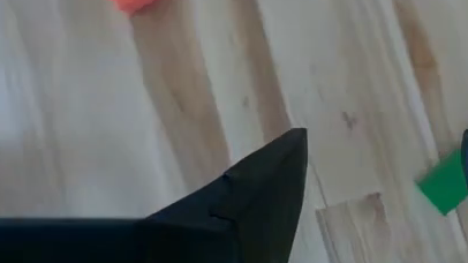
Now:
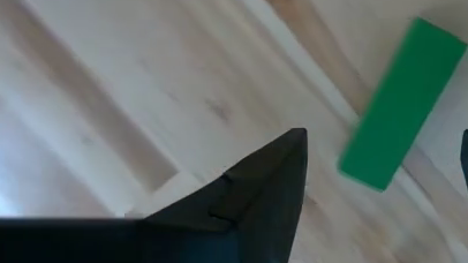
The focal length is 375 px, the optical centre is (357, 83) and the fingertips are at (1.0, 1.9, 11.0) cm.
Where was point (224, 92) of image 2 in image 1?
[357, 112]
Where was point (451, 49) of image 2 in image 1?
out of view
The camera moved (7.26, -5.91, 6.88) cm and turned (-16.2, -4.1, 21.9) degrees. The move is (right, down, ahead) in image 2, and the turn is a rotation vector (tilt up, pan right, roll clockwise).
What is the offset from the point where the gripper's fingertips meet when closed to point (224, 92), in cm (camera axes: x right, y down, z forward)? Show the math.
Match in image 1: (357, 112)
Lens distortion: small
With the camera's turn undone = (357, 112) rotated by (16.2, 4.1, -21.9) degrees = (374, 0)
Shift in x = 374 - 224 = 150 px
Pixels from centre = 374 - 357 = 17 px
Depth = (focal length · move right - pixels from centre · move ahead) / shift = (375 · 7.26 - 17 · 6.88) / 150 = (2722.5 - 116.96) / 150 = 2605.54 / 150 = 17.4 cm
Right of the camera = (x - centre x) · depth / focal length = (224 - 357) · 17.4 / 375 = -6.2 cm
Down from the camera = (y - centre y) · depth / focal length = (92 - 83) · 17.4 / 375 = 0.4 cm
Offset = (right, down, depth) - fingertips = (-6.2, 0.4, 17.4) - (1.0, 1.9, 11.0) = (-7.2, -1.5, 6.4) cm
Is that point where the fingertips would close? no
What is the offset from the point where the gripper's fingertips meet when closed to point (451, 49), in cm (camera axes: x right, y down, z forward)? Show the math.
Match in image 1: out of view, so can't triangulate
Depth by eye ≈ 15.0 cm
Right of the camera = (x - centre x) · depth / focal length = (451 - 357) · 15.0 / 375 = 3.8 cm
Down from the camera = (y - centre y) · depth / focal length = (49 - 83) · 15.0 / 375 = -1.4 cm
Offset = (right, down, depth) - fingertips = (3.8, -1.4, 15.0) - (1.0, 1.9, 11.0) = (2.8, -3.3, 4.0) cm
Is that point where the fingertips would close? no
